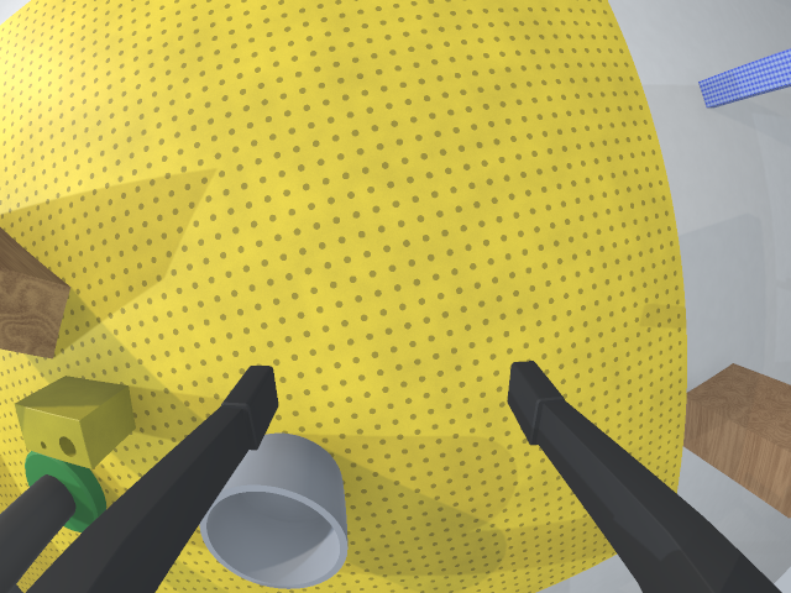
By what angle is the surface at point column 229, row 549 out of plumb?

~1 degree

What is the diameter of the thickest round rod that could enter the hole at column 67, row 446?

~15 mm

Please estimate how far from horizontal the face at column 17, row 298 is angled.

~49 degrees

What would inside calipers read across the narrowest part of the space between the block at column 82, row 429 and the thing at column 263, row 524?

~79 mm

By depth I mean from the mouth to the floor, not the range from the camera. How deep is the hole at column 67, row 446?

~9 mm

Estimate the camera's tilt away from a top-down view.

~10 degrees

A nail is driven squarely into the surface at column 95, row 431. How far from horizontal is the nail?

~0 degrees

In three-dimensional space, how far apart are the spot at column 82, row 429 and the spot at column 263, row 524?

~146 mm

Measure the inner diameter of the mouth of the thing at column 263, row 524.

~80 mm

